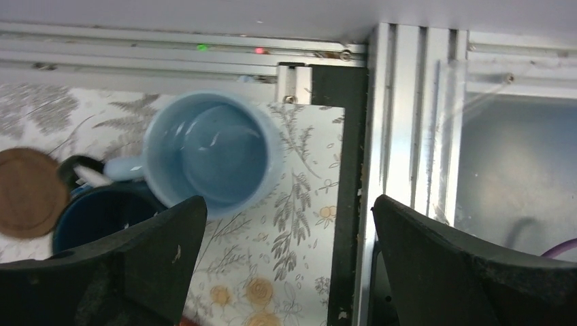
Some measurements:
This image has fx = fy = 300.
the brown saucer seen at (x=35, y=195) lateral offset from jaws: 24.8cm to the left
lateral correction for the light blue cup: 7.7cm to the left
